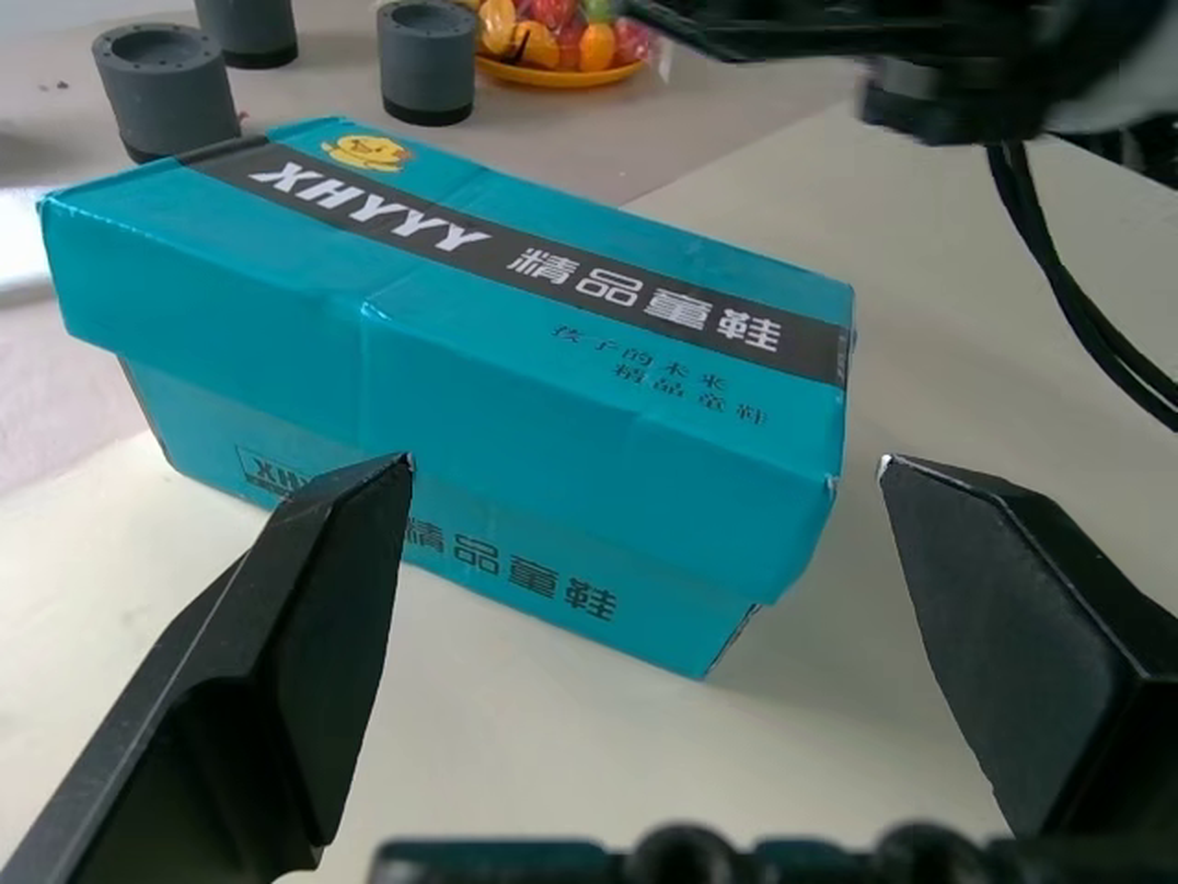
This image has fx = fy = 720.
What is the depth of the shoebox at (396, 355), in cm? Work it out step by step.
Physical size ≈ 20.5 cm
Edges: (44, 238), (833, 502)
Size in the image = √((833 − 44)² + (502 − 238)²) = 832 px
Depth = focal length × physical size / size in the image = 720 × 20.5 / 832 = 17.7 cm
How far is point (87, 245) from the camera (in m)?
0.179
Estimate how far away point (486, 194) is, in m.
0.232
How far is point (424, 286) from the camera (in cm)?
18.1
